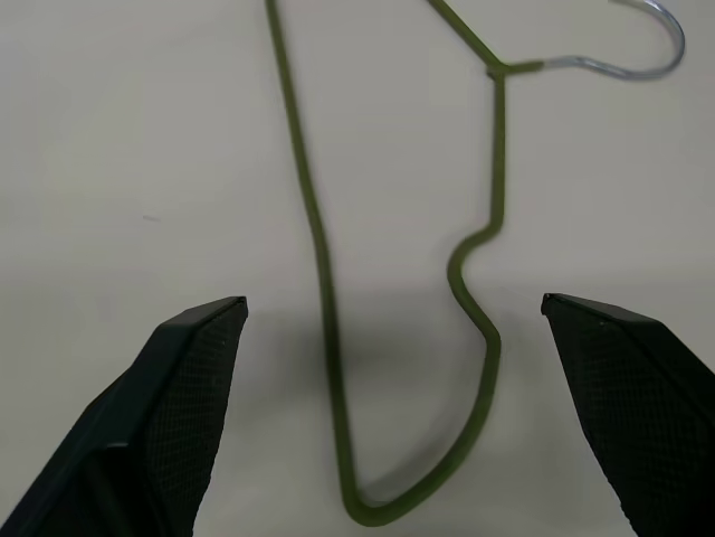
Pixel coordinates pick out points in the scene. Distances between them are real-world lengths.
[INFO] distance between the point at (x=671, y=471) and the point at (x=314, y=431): 0.07 meters.
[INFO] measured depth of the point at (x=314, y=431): 0.11 meters.
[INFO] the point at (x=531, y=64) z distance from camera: 0.17 meters.
